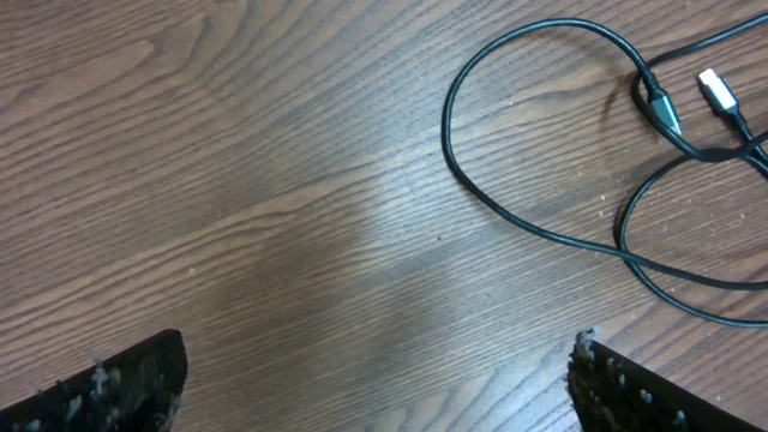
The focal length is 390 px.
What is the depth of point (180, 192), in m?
0.247
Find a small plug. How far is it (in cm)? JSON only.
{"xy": [718, 94], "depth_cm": 25.1}
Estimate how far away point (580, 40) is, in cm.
25.2
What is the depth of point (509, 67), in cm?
25.1
